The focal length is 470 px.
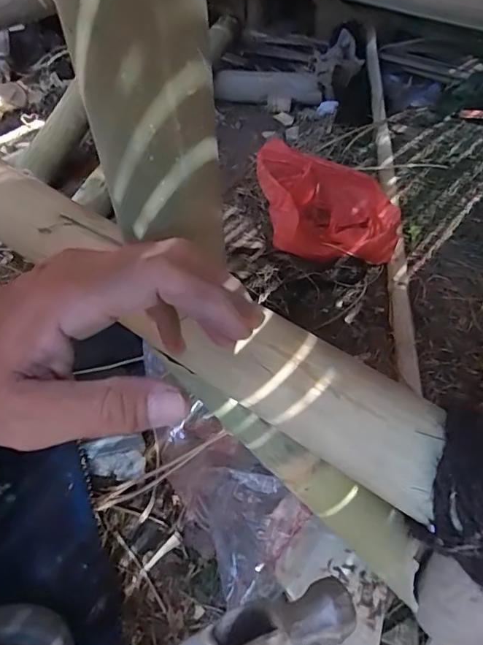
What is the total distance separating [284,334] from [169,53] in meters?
0.171

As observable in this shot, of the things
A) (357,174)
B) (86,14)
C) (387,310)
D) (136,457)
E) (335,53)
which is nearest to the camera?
(86,14)

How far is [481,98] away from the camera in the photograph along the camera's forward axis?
1018 millimetres

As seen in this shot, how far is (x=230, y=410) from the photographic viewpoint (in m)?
0.357

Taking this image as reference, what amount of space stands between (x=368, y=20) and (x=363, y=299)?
1.187m

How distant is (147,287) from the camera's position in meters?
0.198

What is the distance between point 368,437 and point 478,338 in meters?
0.406

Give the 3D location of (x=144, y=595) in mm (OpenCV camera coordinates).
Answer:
(-90, 256, 473)

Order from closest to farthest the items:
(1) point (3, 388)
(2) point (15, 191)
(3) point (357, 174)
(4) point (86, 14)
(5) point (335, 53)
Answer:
(4) point (86, 14) → (1) point (3, 388) → (2) point (15, 191) → (3) point (357, 174) → (5) point (335, 53)

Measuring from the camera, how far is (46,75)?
1.245m

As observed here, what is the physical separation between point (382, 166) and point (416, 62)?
52.0cm

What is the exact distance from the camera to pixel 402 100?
106.3 centimetres

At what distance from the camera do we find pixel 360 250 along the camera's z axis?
65.5 cm

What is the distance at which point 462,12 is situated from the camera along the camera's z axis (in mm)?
812

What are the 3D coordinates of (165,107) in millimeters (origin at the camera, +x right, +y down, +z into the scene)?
(-33, -96, 206)

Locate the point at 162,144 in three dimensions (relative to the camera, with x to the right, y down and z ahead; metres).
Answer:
(-0.036, -0.084, 0.217)

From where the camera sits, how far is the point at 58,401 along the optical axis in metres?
0.199

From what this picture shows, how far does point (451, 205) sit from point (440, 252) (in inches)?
5.33

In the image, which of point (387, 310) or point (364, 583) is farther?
point (387, 310)

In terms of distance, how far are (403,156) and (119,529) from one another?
78.3 centimetres

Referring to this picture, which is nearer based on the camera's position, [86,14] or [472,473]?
[86,14]

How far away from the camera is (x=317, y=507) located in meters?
0.373

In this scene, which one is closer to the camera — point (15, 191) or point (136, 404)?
point (136, 404)
